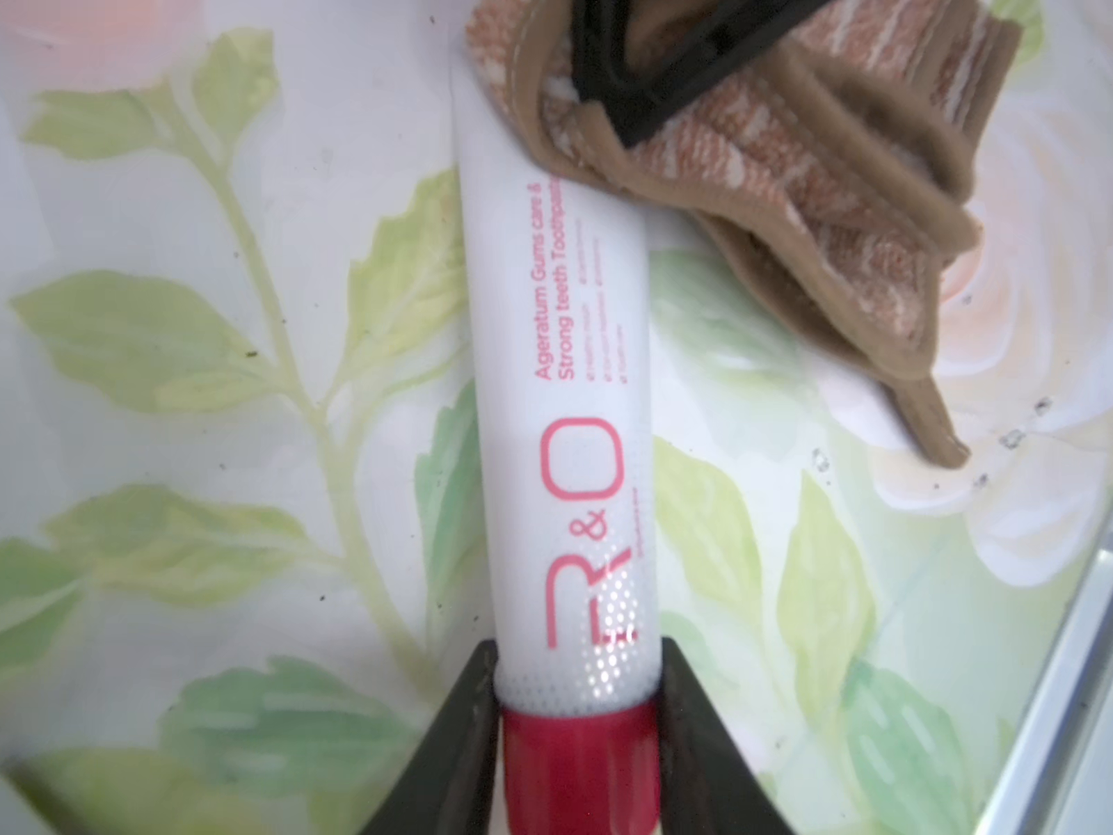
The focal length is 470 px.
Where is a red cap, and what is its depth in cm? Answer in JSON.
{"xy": [578, 767], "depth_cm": 7.7}
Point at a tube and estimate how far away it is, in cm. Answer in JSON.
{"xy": [555, 239], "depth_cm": 9.4}
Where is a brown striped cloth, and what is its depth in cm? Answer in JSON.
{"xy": [814, 161], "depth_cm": 10.0}
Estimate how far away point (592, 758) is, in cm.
7.8
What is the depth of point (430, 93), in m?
0.109
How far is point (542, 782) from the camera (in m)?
0.078
